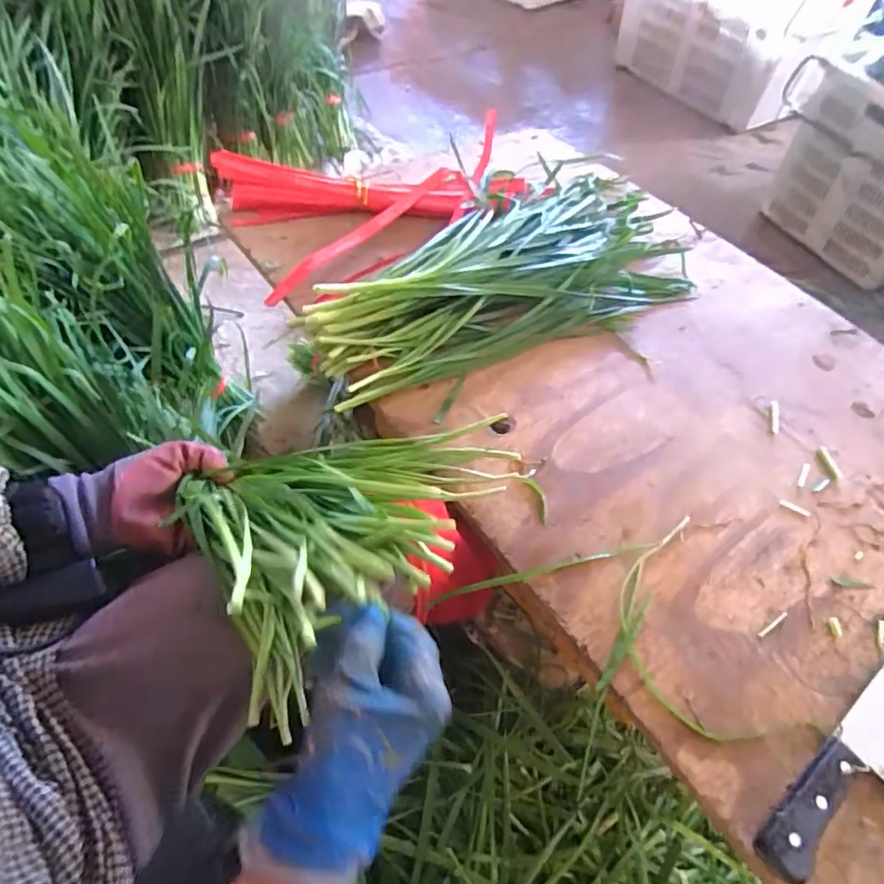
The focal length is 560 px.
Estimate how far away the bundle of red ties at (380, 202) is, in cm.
65.9
